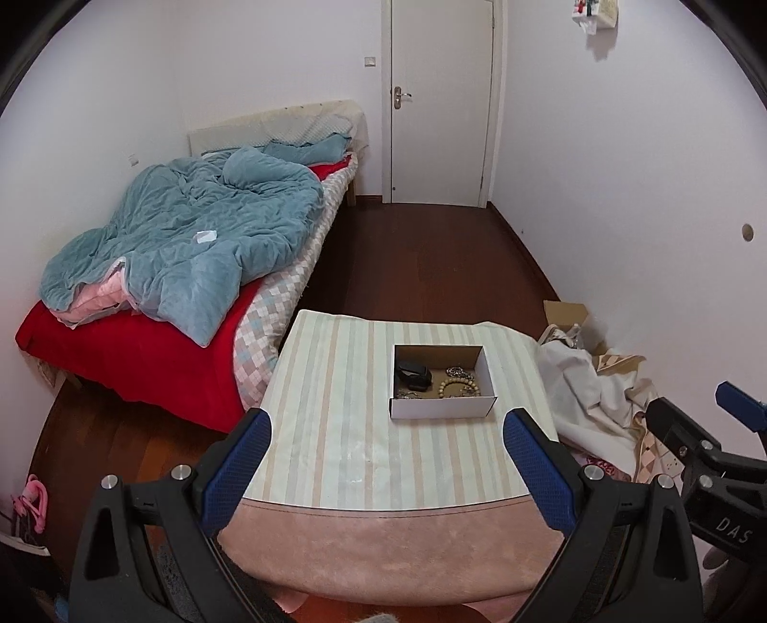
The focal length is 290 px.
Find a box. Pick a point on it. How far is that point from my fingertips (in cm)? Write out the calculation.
Where the fingertips would meet: at (384, 401), depth ~ 13.1 cm
Box: at (437, 358), depth ~ 57.4 cm
Forward = object depth - fingertip depth = 57.4 - 13.1 = 44.3 cm
Right of the fingertips ~ 10.4 cm
Down from the fingertips ~ 3.0 cm
Distance = sqrt(forward**2 + right**2 + down**2) = sqrt(44.3**2 + 10.4**2 + 3.0**2) = 45.6 cm
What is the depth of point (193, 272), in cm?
60.5
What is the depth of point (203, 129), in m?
1.801
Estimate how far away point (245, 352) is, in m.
0.612
